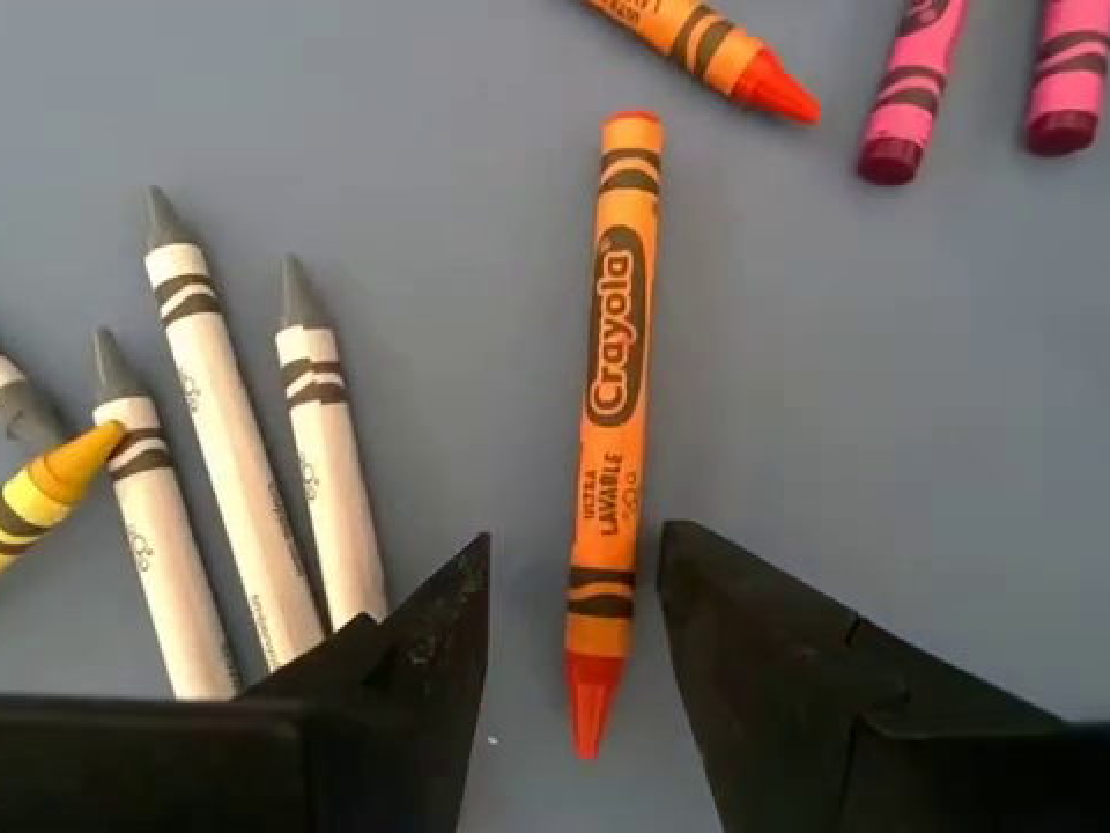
The distance from the camera to the orange crayon at (623, 274) is 4.2 inches.
The estimate for the length of the orange crayon at (623, 274) is 3.6 inches.
